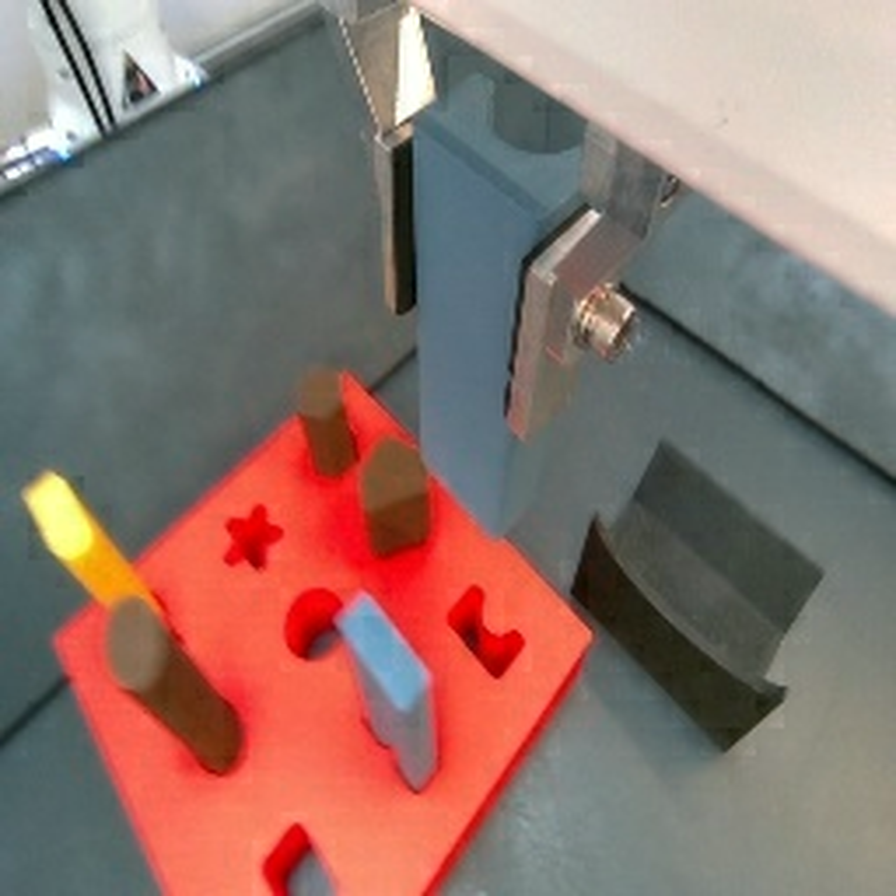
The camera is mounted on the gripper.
the brown hexagonal peg at [393, 477] measured width - 3.8 cm
the bright red board z distance from camera - 29.4 cm
more distant of the yellow two-legged block / the brown hexagonal peg at [393, 477] - the brown hexagonal peg
